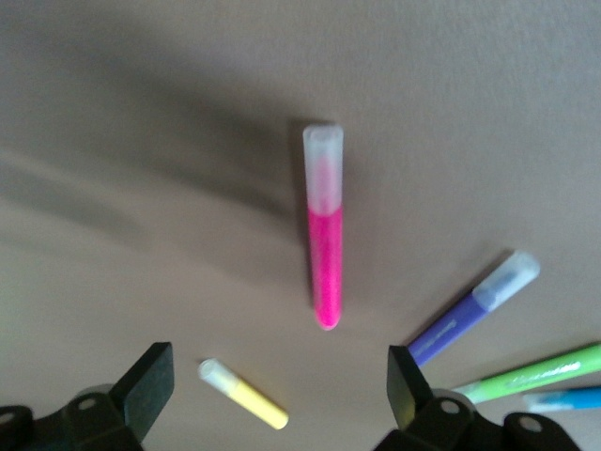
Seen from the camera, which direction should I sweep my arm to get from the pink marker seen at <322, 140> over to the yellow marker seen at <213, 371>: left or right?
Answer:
left
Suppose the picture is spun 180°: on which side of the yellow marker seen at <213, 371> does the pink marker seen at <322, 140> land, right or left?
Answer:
left
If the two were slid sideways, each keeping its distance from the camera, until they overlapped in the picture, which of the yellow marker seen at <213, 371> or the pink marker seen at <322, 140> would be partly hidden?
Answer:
the yellow marker
